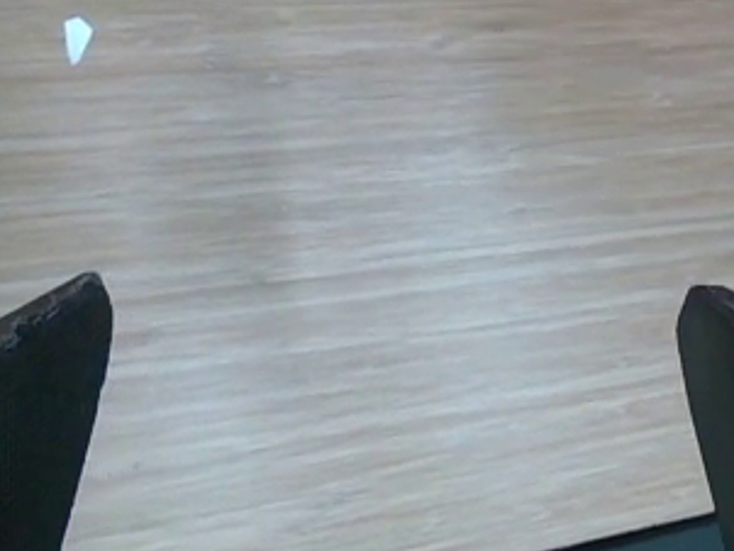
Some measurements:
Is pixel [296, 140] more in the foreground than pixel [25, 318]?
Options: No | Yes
No
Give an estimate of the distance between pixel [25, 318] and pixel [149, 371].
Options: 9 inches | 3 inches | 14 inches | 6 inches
9 inches
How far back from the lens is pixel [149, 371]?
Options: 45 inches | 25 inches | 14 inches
14 inches
